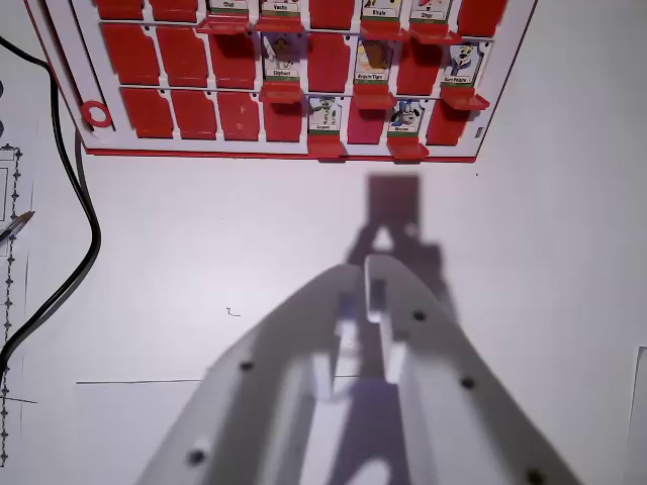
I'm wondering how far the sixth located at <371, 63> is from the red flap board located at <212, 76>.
~0.107 meters
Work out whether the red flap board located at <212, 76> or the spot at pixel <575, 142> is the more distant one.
the spot at pixel <575, 142>
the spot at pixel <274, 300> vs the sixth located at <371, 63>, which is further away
the spot at pixel <274, 300>
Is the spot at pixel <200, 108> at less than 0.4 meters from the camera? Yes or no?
yes
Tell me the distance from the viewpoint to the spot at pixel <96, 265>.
~0.267 meters
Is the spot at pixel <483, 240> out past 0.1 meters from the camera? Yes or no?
yes
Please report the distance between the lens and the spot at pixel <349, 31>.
~0.224 meters
